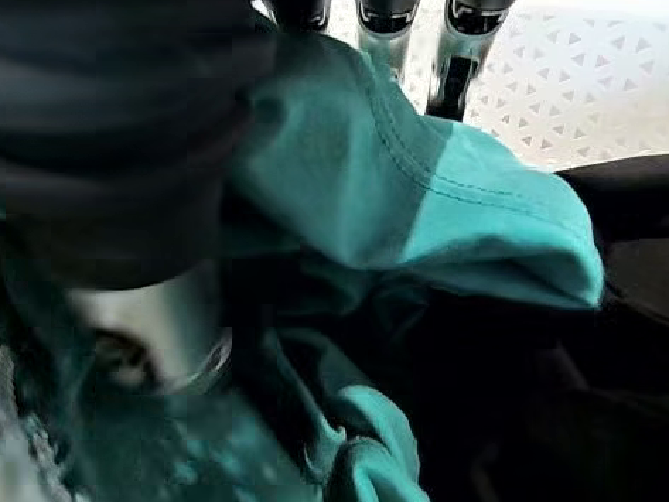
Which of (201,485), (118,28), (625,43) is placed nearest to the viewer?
(118,28)

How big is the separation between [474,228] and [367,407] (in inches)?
1.79

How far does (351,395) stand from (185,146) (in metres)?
0.064

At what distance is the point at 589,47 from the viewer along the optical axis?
9.54 inches

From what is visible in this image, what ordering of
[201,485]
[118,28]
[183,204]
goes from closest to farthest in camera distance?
[118,28], [183,204], [201,485]

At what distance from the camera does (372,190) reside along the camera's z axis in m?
0.089

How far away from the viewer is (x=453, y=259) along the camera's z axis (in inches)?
3.59

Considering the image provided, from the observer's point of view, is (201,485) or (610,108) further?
(610,108)

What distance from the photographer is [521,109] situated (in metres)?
0.274

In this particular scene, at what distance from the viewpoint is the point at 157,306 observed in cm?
8.0

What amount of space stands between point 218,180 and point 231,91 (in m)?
0.015

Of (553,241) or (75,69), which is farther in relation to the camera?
(553,241)

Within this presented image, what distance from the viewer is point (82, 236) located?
0.214 ft

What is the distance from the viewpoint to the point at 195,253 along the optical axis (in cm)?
7.7

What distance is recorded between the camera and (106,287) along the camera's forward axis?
73 millimetres

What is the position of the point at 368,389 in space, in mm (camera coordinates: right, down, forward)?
(8, 32, 102)

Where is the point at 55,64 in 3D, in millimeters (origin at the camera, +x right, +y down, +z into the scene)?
(-30, -20, 49)

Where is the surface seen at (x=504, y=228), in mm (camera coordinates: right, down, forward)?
(33, -4, 86)

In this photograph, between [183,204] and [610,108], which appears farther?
[610,108]

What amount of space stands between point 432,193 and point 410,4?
6.4 centimetres

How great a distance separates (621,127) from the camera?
0.245 m
